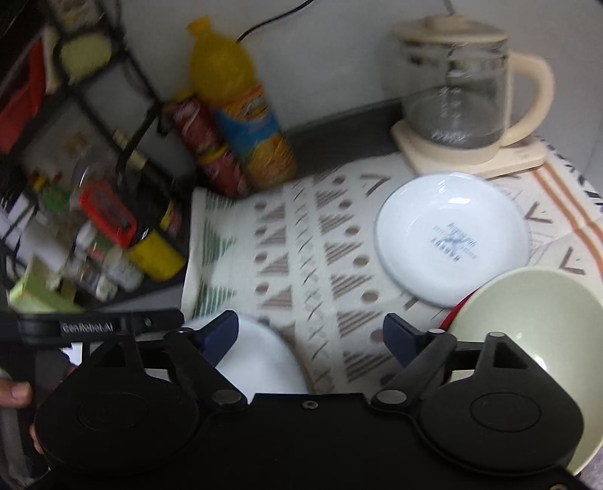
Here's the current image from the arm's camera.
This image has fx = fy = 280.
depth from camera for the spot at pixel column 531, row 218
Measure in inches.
Maybe 10.6 inches.
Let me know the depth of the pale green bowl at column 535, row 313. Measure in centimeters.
About 15.7 centimeters.
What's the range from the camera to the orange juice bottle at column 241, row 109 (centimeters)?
31.8 centimeters from the camera.
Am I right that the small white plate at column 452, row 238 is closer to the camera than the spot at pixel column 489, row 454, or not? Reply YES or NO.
NO
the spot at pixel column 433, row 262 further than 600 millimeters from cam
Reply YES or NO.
NO
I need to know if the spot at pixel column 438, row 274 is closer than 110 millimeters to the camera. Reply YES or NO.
NO
